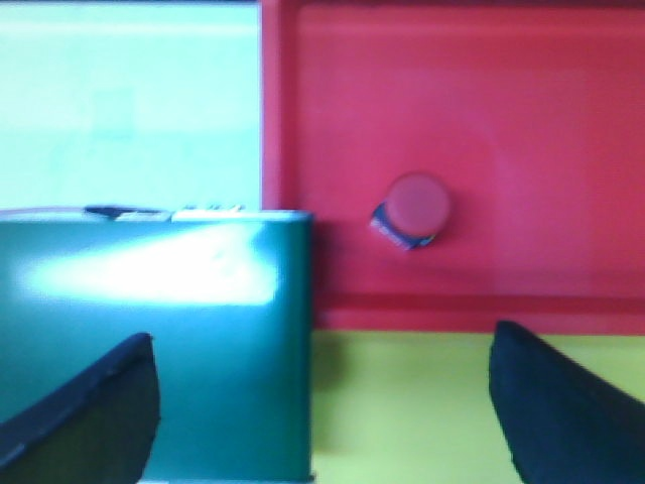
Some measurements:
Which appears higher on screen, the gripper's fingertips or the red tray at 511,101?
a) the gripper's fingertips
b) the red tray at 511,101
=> b)
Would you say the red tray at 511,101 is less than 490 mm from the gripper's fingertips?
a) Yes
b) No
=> a)
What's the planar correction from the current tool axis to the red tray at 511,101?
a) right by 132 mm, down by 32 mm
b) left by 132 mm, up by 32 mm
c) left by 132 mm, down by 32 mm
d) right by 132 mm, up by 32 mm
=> d)
